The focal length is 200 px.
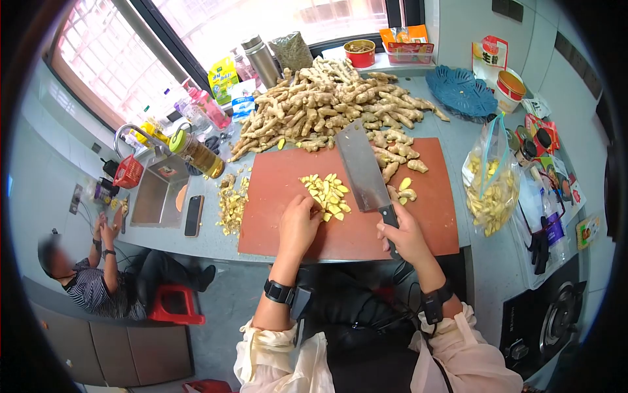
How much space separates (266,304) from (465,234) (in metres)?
0.446

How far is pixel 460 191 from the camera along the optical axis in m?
0.392

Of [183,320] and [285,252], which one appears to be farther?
[183,320]

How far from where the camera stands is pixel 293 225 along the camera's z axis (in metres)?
0.376

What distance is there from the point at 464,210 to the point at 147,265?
1524 millimetres

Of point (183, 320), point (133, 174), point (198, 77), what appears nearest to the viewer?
point (198, 77)

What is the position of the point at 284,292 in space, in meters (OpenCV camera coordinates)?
(-0.056, 0.183, 0.333)

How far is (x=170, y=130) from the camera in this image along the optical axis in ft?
2.983

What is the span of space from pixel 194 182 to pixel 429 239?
0.781 metres

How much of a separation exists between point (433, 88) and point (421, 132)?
0.211 metres

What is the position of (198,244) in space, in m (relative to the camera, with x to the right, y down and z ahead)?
(-0.375, 0.169, 0.552)

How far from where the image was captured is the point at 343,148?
1.371ft

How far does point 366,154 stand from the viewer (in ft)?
1.225

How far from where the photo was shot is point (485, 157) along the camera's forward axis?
267mm

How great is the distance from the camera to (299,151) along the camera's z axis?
557 millimetres

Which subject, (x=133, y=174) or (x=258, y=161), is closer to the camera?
(x=258, y=161)

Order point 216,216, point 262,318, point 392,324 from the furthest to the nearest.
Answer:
point 216,216
point 392,324
point 262,318

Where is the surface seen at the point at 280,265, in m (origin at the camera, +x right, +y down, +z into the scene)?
(-0.063, 0.136, 0.349)

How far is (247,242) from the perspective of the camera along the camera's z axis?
49.0 cm

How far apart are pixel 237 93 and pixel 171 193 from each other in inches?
31.28

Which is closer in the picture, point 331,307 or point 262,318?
point 262,318

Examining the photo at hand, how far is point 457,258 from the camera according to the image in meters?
0.368

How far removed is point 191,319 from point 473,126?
2.126 meters
